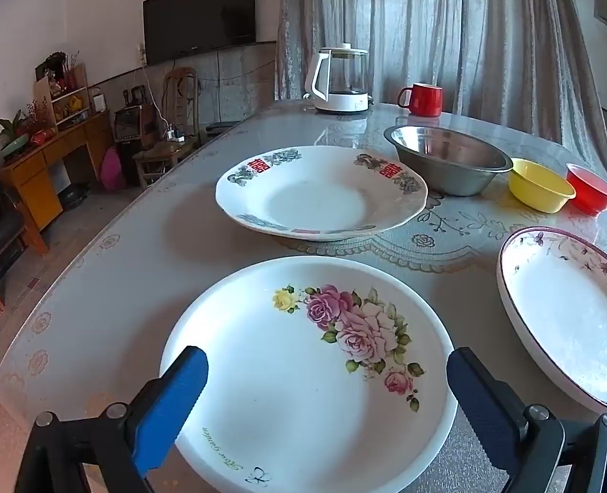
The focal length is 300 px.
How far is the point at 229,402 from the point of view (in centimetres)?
13.6

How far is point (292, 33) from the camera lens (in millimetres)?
1539

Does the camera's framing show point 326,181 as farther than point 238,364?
Yes

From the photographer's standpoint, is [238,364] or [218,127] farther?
[218,127]

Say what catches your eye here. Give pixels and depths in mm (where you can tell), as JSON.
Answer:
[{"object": "dark wall-mounted television", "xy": [200, 16]}, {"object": "rose-printed white plate", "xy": [291, 407], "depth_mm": 135}, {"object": "tabletop", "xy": [137, 273], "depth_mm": 232}]

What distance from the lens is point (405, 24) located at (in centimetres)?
134.3

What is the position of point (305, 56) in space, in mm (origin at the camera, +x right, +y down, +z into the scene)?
(-10, -1245, 1644)

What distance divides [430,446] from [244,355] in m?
0.110

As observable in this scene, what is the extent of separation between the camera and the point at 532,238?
0.220 metres

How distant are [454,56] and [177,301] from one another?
197.2cm

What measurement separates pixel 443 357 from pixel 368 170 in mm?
236

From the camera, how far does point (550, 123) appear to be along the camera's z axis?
119.6cm

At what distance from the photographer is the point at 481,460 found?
10.3 cm

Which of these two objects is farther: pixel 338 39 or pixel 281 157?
pixel 338 39

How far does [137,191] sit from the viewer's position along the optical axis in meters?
2.216

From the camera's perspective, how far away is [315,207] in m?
0.288

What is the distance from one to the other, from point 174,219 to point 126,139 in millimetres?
2470

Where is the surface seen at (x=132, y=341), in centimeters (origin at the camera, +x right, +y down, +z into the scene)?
(-12.2, 6.4, 17.5)
